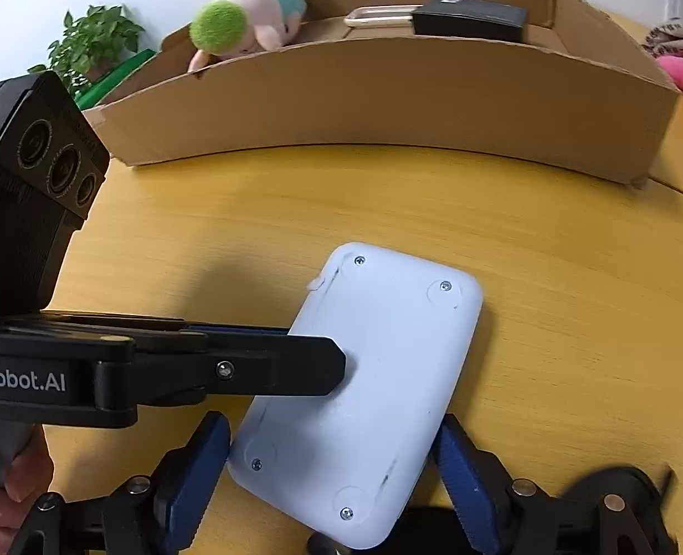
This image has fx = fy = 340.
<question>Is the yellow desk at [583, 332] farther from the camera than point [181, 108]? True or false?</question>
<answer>False</answer>
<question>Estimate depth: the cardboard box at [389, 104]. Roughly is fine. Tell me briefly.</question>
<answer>About 166 mm from the camera.</answer>
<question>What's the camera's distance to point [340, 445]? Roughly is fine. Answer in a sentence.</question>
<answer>That's 97 mm.</answer>
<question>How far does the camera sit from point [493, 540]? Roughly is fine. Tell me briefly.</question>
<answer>Depth: 55 mm.</answer>
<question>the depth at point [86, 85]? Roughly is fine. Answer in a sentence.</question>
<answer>The camera is 878 mm from point [86, 85].</answer>
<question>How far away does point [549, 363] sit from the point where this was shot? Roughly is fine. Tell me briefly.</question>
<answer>116 mm or so.</answer>
